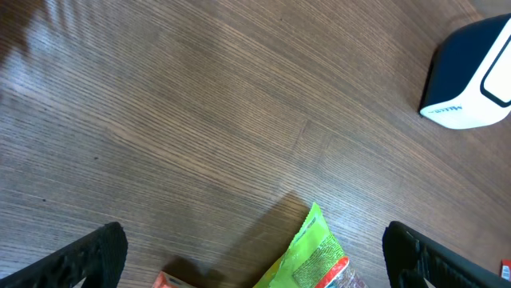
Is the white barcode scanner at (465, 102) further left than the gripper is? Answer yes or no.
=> no
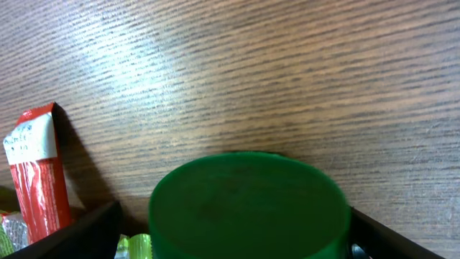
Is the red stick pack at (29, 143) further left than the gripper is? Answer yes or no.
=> yes
